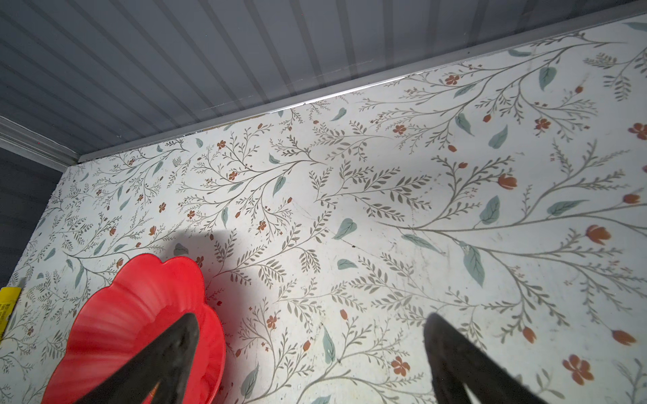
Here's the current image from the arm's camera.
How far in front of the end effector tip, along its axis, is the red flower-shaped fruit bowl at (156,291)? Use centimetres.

16.2 centimetres

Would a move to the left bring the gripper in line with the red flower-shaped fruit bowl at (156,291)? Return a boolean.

true

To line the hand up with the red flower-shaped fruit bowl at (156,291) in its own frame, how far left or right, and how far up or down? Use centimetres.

left by 20.8 centimetres, down by 15.9 centimetres

